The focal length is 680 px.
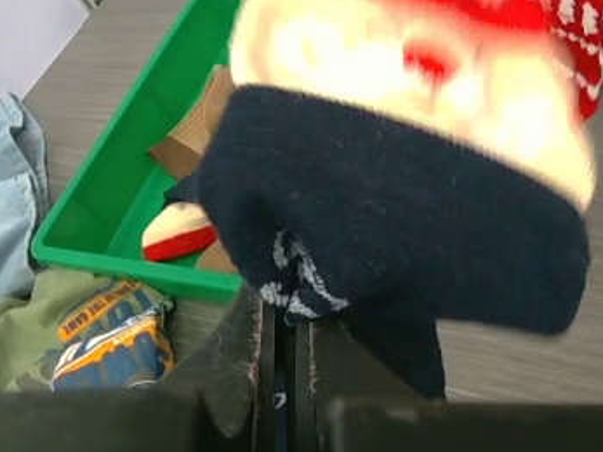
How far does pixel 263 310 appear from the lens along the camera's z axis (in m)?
0.121

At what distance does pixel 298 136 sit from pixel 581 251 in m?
0.059

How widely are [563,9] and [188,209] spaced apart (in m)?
0.321

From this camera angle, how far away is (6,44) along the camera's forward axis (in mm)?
849

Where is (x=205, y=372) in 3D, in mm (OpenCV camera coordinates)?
(-13, 20, 92)

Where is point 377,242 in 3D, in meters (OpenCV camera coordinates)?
(0.012, 0.003, 0.108)

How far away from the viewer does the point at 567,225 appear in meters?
0.120

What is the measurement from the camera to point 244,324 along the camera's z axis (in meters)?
0.114

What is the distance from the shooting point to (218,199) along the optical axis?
0.347 ft

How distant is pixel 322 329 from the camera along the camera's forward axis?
11.0 centimetres

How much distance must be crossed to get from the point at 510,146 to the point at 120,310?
441 millimetres

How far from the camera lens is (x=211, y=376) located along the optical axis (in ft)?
0.297

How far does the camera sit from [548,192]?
0.116 metres

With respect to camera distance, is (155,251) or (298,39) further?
(155,251)

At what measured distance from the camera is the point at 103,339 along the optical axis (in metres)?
0.454

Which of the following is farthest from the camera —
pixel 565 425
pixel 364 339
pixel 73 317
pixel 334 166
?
pixel 73 317

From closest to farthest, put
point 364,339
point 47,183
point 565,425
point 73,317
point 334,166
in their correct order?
point 565,425 < point 334,166 < point 364,339 < point 73,317 < point 47,183

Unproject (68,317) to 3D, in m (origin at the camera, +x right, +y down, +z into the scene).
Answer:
(-0.176, 0.069, 0.515)

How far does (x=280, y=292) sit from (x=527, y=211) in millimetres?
44

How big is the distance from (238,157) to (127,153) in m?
0.513

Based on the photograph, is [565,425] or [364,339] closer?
[565,425]

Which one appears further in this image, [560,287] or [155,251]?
[155,251]

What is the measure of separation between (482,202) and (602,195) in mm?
359
